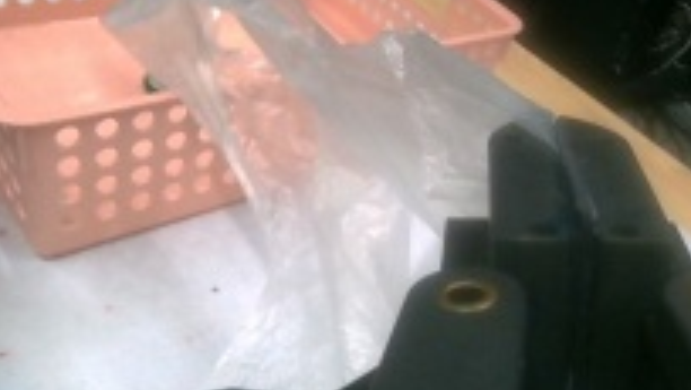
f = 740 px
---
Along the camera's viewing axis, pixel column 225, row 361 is 12.3 inches out.
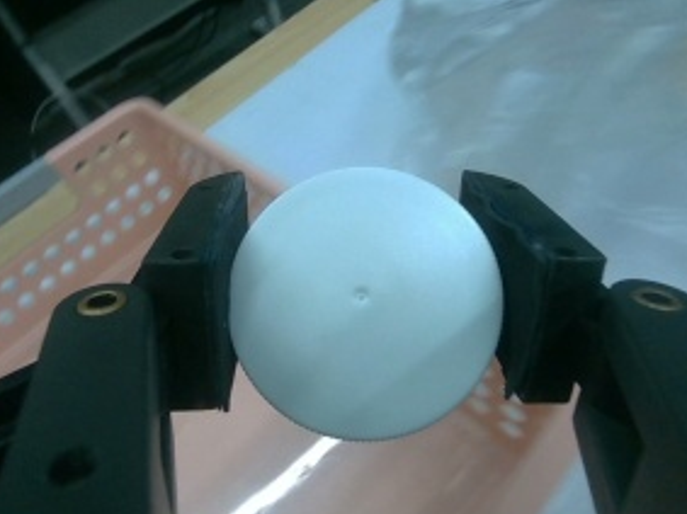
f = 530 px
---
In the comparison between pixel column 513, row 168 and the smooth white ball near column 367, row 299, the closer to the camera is the smooth white ball near column 367, row 299.
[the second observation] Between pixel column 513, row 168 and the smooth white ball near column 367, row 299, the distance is 10.1 inches.
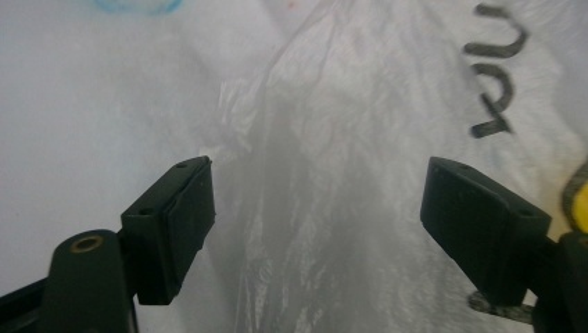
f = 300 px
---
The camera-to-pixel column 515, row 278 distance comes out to 2.8 inches.
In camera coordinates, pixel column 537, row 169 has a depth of 6.1 inches.
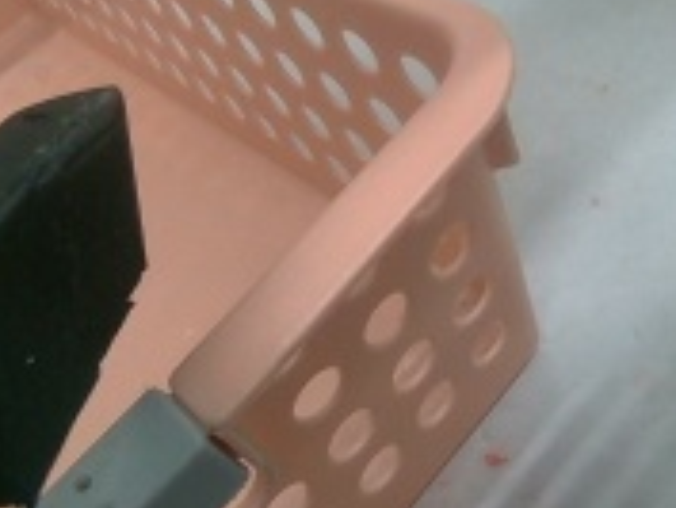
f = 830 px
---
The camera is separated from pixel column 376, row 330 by 4.9 inches.
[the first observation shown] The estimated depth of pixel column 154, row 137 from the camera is 13.1 inches.
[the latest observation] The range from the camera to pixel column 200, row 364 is 3.8 inches.
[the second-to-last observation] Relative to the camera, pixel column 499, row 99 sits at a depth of 6.7 inches.
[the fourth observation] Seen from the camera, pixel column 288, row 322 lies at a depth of 3.8 inches.
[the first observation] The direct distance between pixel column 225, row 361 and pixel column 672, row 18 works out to 72.4 inches.
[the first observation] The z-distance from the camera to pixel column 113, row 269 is 14.0 inches.
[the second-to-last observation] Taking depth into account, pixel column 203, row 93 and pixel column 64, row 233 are 3.2 inches apart.
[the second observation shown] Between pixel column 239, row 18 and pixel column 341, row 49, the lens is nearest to pixel column 341, row 49.
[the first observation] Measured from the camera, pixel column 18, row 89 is 17.2 inches away.
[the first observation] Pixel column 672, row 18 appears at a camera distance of 71.6 inches.
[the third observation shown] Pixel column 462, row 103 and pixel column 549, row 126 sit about 2.0 inches from each other.
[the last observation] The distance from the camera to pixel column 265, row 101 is 7.9 inches.
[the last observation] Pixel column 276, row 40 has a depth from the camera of 6.6 inches.
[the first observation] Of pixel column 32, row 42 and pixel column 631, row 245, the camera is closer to pixel column 631, row 245.
